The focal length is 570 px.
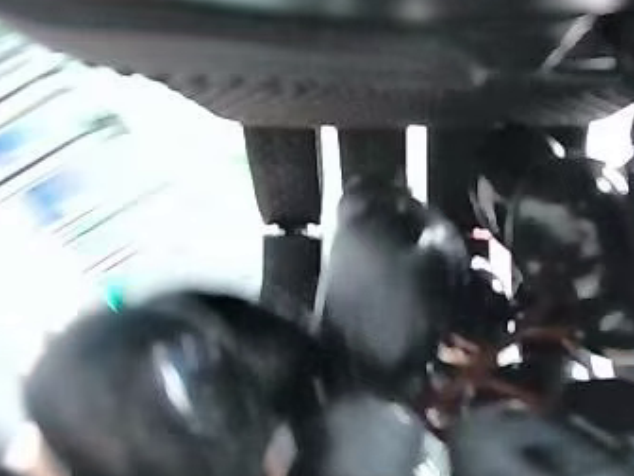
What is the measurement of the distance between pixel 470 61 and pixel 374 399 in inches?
2.09

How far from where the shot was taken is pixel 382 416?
0.296ft

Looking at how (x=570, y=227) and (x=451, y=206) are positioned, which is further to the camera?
(x=451, y=206)

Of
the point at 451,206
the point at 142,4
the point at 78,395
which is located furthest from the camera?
the point at 451,206

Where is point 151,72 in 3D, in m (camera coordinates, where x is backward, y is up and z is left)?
(-0.069, 0.018, 0.017)

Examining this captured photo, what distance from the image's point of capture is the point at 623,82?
0.066m

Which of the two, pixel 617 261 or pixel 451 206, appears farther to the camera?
pixel 451 206

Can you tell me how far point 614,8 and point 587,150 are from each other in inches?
2.73

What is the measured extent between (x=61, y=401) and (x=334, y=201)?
0.072 metres

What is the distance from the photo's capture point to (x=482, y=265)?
4.32 inches

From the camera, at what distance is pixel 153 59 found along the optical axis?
0.218 ft

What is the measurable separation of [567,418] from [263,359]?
49 millimetres

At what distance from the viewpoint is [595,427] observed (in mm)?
84

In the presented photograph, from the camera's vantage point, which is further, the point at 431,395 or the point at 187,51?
the point at 431,395

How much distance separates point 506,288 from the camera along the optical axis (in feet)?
0.334

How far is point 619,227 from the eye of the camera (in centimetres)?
7.9

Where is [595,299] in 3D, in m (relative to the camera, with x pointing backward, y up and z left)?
(-0.088, -0.010, -0.045)

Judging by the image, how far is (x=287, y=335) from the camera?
0.308ft

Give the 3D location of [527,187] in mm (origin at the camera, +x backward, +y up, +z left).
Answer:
(-96, 9, -36)

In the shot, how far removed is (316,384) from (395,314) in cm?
1.7

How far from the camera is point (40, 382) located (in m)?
0.083

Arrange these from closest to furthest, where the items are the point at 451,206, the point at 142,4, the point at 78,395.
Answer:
the point at 142,4
the point at 78,395
the point at 451,206

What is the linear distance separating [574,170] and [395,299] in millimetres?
36
